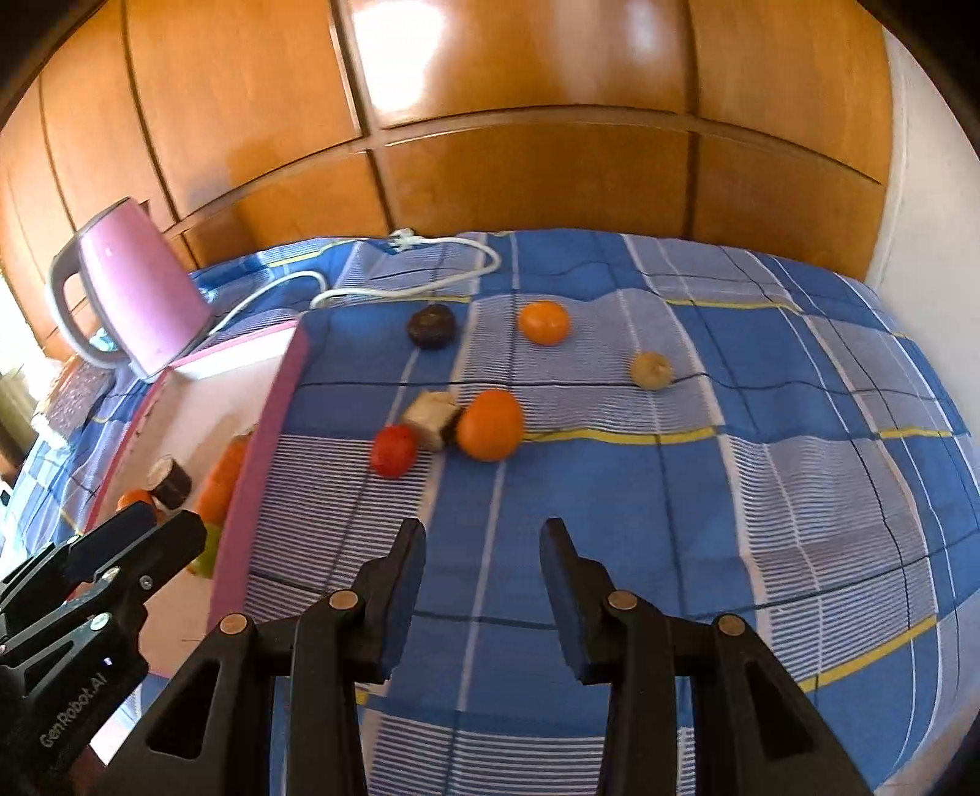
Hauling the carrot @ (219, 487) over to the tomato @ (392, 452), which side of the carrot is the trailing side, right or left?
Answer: Left.
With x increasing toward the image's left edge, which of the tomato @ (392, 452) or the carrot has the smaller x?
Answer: The tomato.
